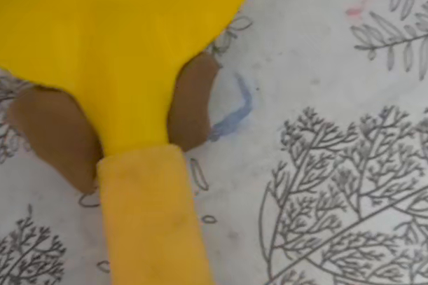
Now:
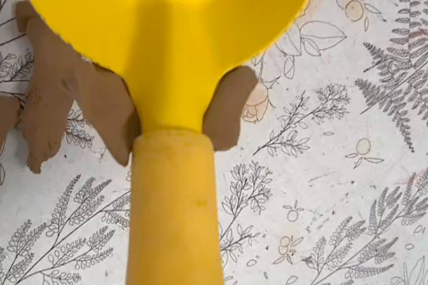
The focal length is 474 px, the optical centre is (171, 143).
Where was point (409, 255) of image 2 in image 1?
out of view
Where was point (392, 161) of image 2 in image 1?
out of view
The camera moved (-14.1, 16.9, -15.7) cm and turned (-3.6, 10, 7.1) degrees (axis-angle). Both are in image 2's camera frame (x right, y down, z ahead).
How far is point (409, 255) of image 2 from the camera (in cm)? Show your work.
Match in image 1: out of view, so can't triangulate
Depth ≈ 25.7 cm
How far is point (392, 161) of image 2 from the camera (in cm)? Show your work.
Match in image 1: out of view, so can't triangulate
Depth ≈ 25.4 cm
